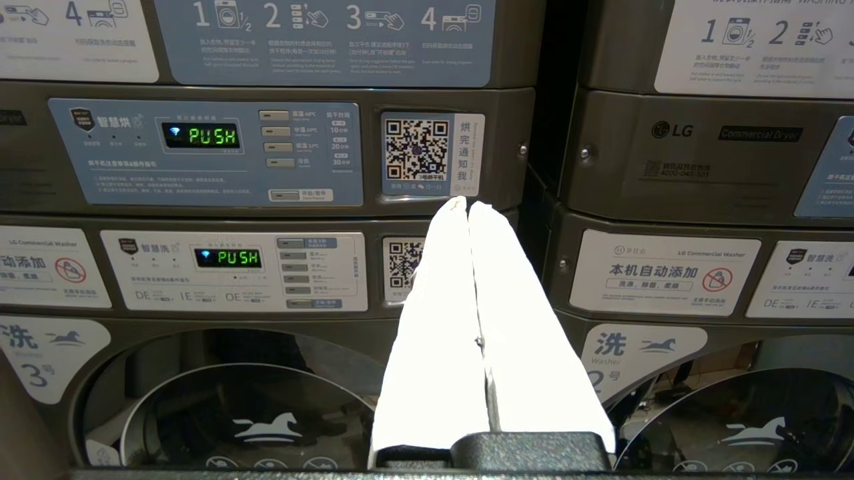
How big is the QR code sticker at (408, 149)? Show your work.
Physical size ≈ 6.3 cm
Endpoints: (385, 149), (448, 150)
Apparent size = √((448 − 385)² + (150 − 149)²) = 63 px
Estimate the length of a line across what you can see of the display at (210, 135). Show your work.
Physical size ≈ 7.0 cm
Endpoints: (164, 135), (238, 135)
Apparent size = 238 − 164 = 74 px
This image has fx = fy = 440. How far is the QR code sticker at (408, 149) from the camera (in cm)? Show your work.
Depth = focal length × physical size ÷ apparent size = 440 × 6.3 ÷ 63 = 44.0 cm
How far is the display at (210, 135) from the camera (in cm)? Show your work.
Depth = focal length × physical size ÷ apparent size = 440 × 7.0 ÷ 74 = 41.6 cm
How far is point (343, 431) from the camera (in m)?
0.647
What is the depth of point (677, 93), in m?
0.408
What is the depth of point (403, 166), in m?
0.442
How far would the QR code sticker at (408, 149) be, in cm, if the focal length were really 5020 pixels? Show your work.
Depth = focal length × physical size ÷ apparent size = 5020 × 6.3 ÷ 63 = 502.0 cm
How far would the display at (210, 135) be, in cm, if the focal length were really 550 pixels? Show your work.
Depth = focal length × physical size ÷ apparent size = 550 × 7.0 ÷ 74 = 52.0 cm
